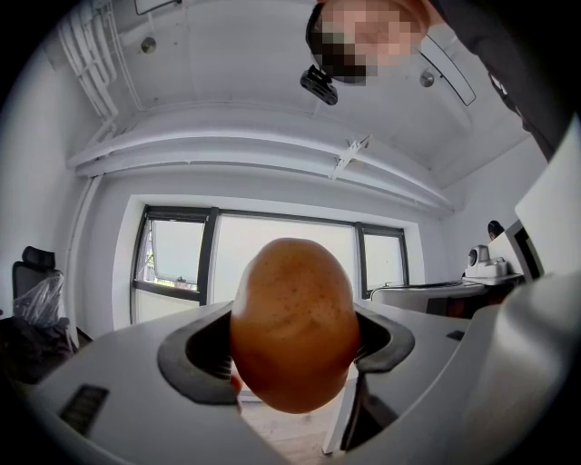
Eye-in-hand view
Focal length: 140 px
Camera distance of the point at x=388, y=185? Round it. ~1.14 meters
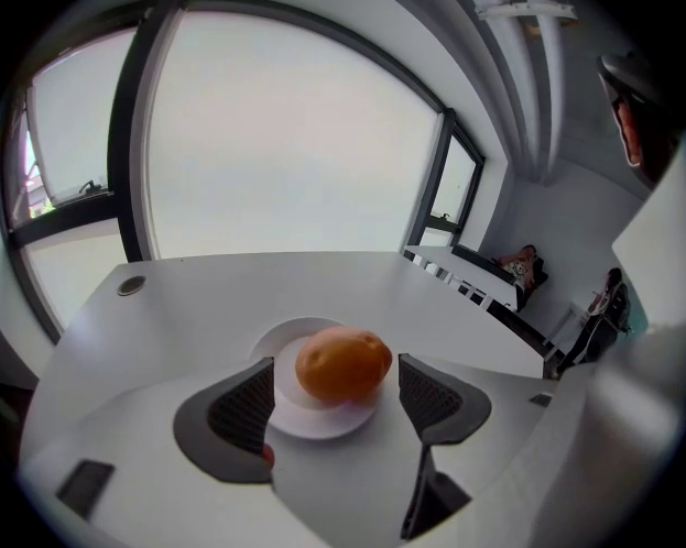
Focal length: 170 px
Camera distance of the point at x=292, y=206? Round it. ~0.74 meters
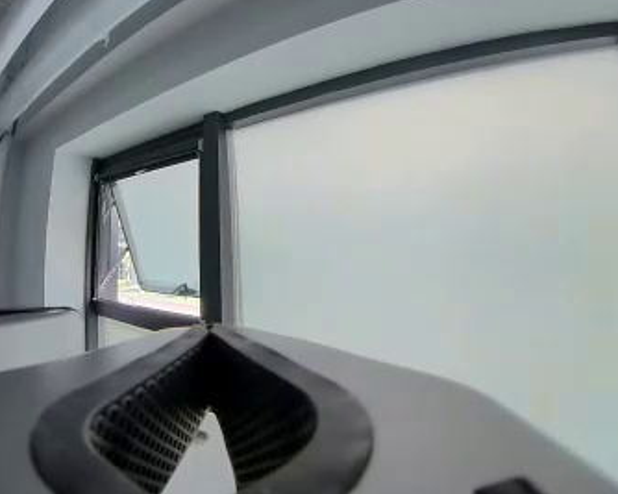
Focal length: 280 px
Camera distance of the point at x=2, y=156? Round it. ~1.03 meters
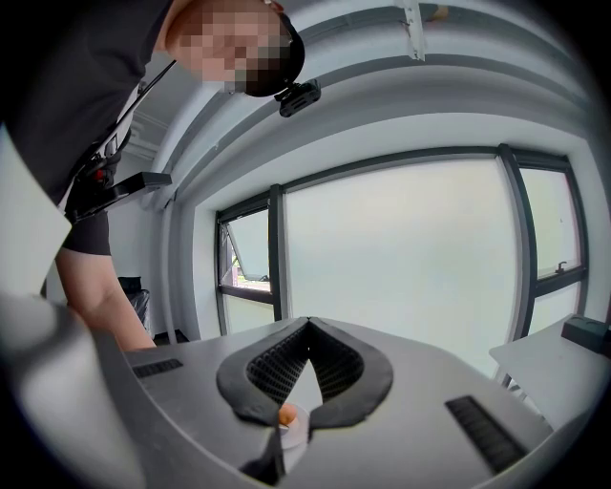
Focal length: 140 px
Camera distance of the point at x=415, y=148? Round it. ~0.62 meters
